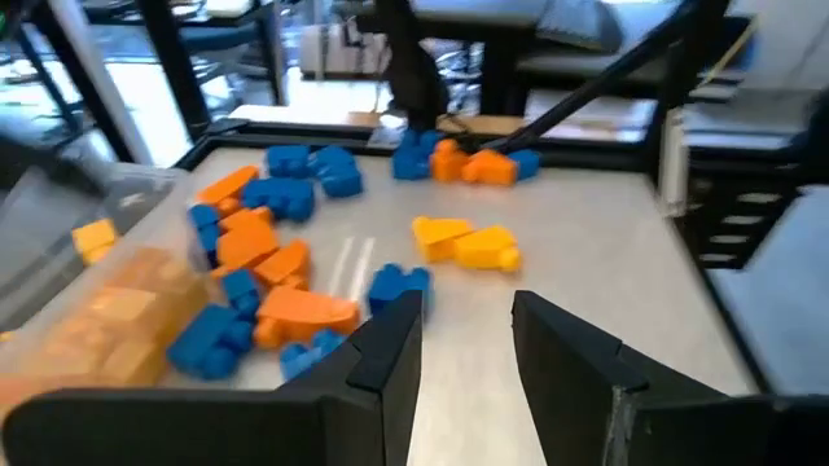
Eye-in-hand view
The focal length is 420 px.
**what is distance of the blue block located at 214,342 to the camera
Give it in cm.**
Approximately 39.0 cm.

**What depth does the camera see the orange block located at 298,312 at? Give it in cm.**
It's roughly 41.6 cm from the lens.

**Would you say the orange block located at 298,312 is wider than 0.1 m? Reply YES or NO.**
NO

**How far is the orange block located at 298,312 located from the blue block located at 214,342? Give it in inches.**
approx 3.1 in

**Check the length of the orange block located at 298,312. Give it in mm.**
Maybe 101 mm.

